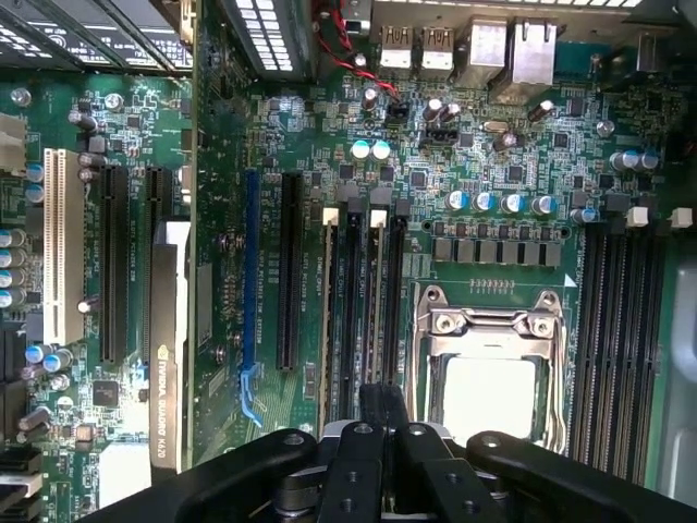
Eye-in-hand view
The spot at pixel (51, 467) appears at a camera distance of 20.6 centimetres.
For the processor socket at pixel (490, 377) versus the graphics card at pixel (163, 349), the deeper object is the processor socket.
distance from the spot at pixel (498, 362) to the graphics card at pixel (163, 349) is roughly 14.6 centimetres
Checking the spot at pixel (475, 489) against the spot at pixel (288, 277), the one with less depth is the spot at pixel (475, 489).
The spot at pixel (562, 251) is at a depth of 20.4 centimetres.
